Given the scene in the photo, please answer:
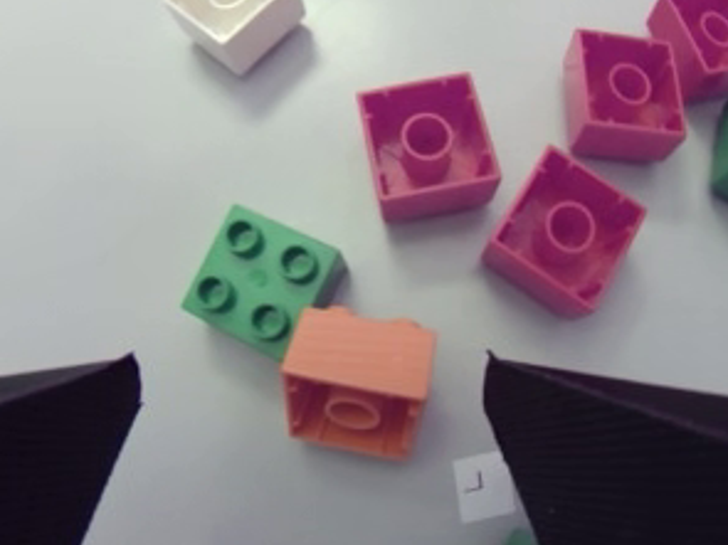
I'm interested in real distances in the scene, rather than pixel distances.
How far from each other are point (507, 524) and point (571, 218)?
0.084 metres

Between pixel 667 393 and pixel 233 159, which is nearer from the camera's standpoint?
pixel 667 393

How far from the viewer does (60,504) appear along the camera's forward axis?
0.071 metres

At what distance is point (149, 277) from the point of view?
0.531 feet

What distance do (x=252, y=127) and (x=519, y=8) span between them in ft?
0.323

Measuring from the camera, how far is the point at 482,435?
0.479ft

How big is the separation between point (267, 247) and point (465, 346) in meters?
0.059

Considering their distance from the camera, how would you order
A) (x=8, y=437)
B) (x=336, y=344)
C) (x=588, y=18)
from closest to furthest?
(x=8, y=437), (x=336, y=344), (x=588, y=18)

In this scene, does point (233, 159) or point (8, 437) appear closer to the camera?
point (8, 437)

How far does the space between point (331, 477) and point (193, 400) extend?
0.045m

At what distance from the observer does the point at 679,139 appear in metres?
0.135

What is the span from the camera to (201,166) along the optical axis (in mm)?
167

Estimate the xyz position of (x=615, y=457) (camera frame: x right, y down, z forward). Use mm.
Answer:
(34, 25, 68)

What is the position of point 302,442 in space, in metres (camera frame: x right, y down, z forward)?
(-0.016, 0.047, 0.149)

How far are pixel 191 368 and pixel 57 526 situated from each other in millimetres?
87

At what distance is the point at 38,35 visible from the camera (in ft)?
0.611

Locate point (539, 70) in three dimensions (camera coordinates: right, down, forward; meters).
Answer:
(0.057, -0.063, 0.165)

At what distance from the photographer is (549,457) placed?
0.285ft

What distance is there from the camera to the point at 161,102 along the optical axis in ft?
0.568

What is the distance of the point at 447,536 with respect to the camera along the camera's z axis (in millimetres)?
141

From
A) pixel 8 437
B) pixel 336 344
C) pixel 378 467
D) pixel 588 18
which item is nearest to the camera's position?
pixel 8 437

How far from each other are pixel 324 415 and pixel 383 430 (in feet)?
0.051

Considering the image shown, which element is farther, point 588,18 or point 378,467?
point 588,18
